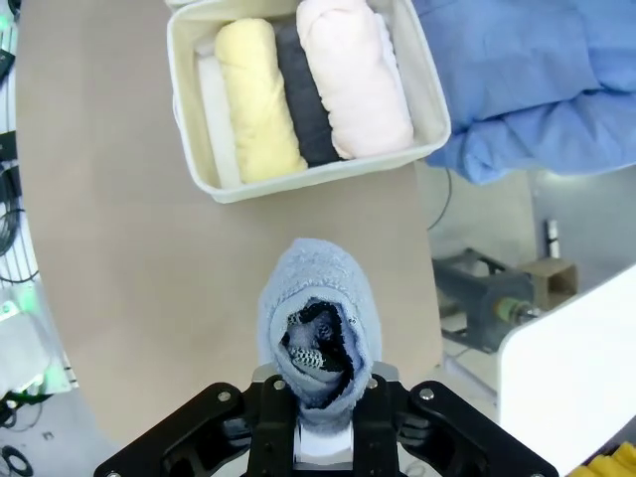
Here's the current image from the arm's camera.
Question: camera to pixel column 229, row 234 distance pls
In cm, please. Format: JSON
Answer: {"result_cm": 48.3}

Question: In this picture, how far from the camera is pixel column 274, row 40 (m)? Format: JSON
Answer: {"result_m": 0.398}

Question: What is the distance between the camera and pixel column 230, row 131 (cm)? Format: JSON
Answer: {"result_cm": 46.1}

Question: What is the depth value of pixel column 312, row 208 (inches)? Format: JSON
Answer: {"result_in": 19.7}

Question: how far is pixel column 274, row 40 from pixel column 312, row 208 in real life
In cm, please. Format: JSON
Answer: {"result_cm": 23.2}

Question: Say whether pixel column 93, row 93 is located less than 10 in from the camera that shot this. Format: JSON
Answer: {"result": false}

